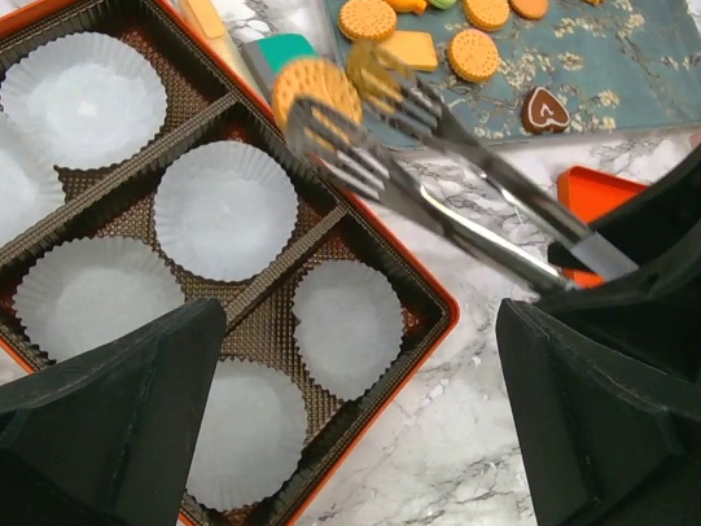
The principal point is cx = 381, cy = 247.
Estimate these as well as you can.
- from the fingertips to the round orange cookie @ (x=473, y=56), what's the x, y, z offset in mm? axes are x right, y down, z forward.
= [88, -187, 297]
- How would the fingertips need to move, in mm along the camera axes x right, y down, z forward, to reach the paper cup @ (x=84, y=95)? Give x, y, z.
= [-196, -123, 194]
